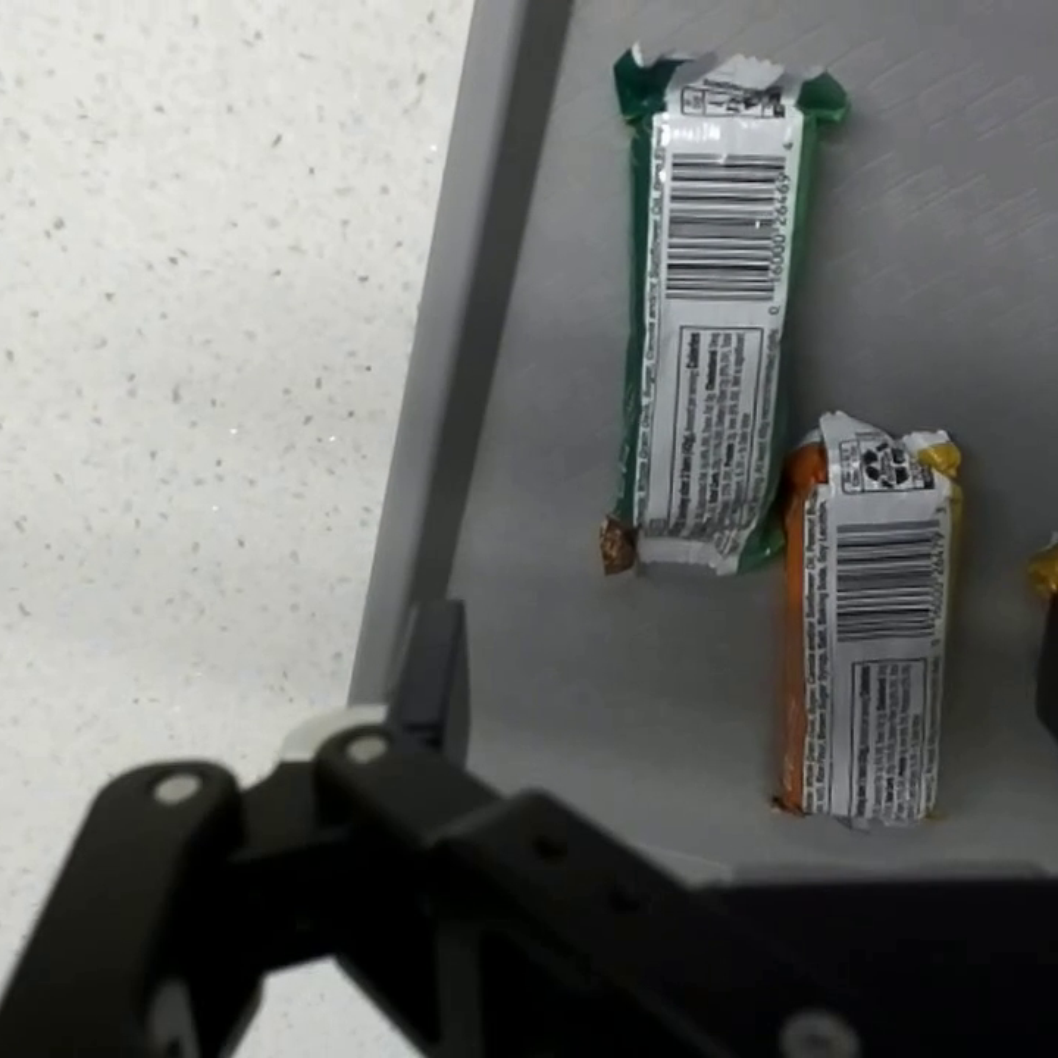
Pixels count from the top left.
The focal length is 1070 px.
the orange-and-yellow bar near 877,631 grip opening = 4.0 centimeters
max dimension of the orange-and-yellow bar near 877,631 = 10.8 centimeters
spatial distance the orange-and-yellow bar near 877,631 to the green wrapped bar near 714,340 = 8.4 centimeters
